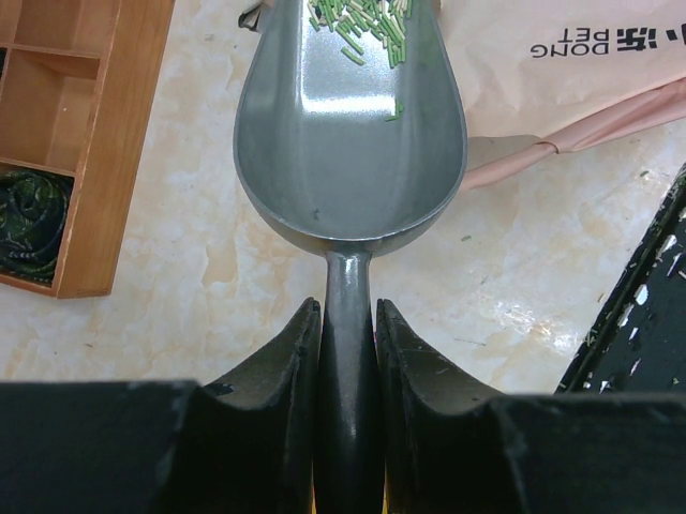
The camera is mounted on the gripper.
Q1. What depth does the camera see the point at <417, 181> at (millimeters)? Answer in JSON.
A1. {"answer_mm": 164}

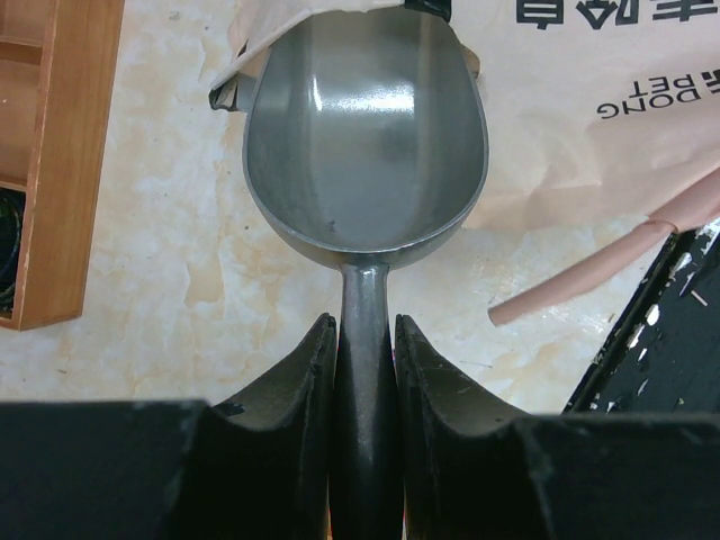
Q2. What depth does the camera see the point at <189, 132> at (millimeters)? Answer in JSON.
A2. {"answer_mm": 292}

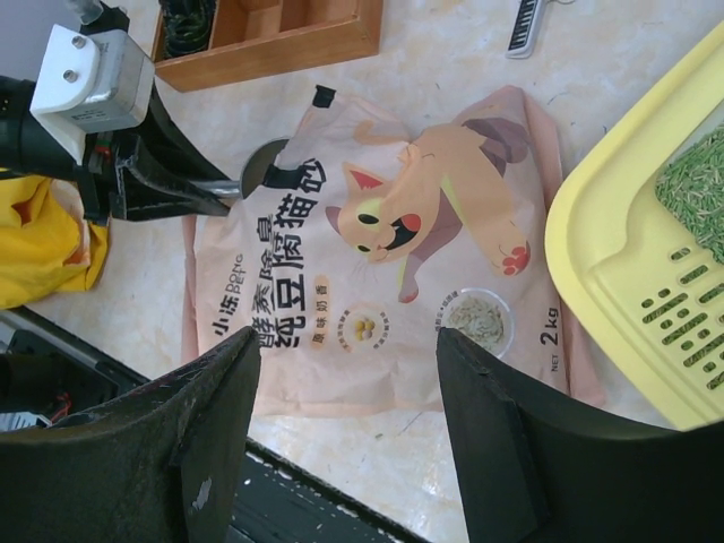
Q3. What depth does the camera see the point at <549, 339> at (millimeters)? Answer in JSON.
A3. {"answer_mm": 280}

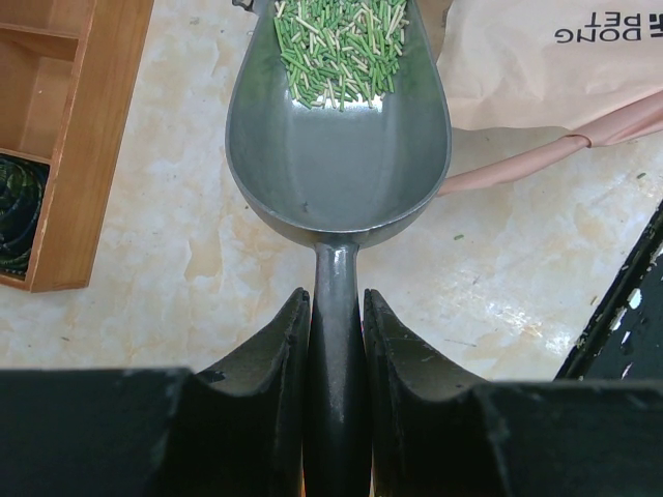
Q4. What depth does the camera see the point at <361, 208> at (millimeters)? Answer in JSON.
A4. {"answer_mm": 167}

